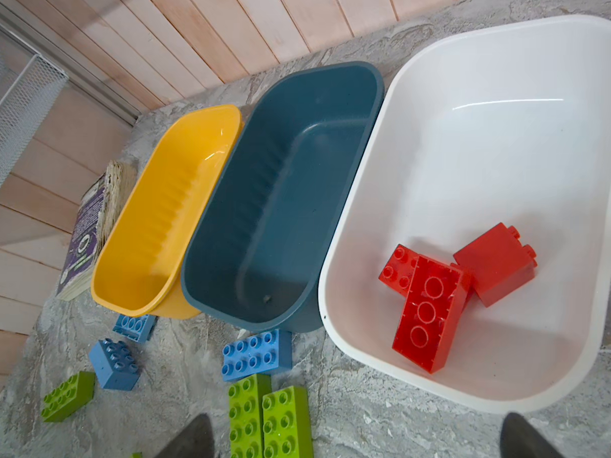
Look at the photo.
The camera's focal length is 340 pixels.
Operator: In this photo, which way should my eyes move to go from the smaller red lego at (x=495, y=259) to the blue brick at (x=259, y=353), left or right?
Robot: left
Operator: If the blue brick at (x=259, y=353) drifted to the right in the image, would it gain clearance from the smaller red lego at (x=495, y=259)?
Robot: no
